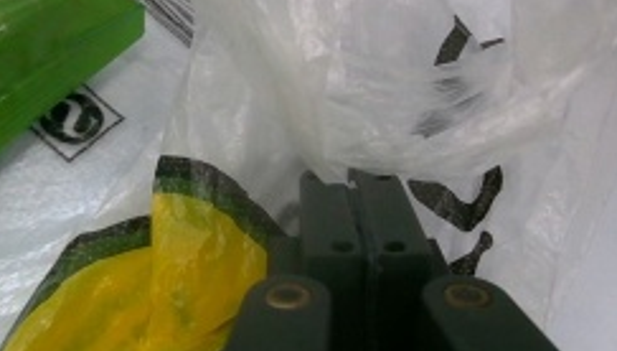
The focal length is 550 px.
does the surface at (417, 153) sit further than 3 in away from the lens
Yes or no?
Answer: yes
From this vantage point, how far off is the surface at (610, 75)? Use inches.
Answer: 6.7 in, roughly.
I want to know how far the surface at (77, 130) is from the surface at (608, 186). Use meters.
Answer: They're about 0.132 m apart.
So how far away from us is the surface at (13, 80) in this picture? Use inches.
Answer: It's about 3.7 in away.
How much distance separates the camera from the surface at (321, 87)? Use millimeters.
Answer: Looks like 119 mm.
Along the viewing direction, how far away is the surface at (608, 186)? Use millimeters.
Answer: That's 148 mm.
